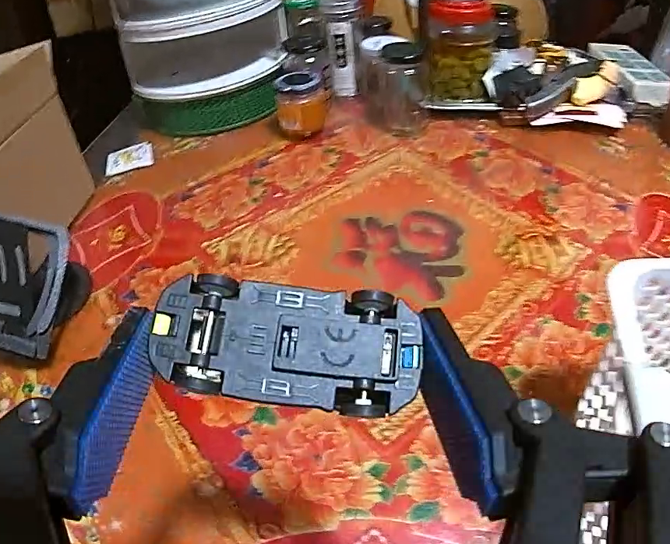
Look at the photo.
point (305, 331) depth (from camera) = 104 mm.
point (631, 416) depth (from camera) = 183 mm.
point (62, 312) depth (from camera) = 407 mm.
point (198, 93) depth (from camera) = 604 mm.
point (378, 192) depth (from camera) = 518 mm.
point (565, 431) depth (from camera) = 70 mm.
